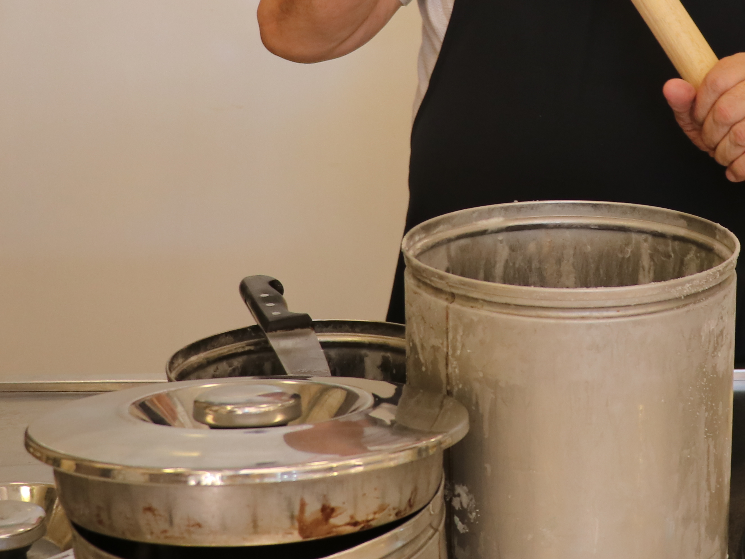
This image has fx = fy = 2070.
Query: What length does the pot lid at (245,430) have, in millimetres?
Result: ~228mm.
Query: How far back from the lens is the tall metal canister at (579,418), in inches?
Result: ~45in.
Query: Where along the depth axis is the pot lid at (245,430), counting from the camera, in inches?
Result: ~42in.
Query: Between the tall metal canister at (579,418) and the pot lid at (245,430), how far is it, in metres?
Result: ~0.19m.
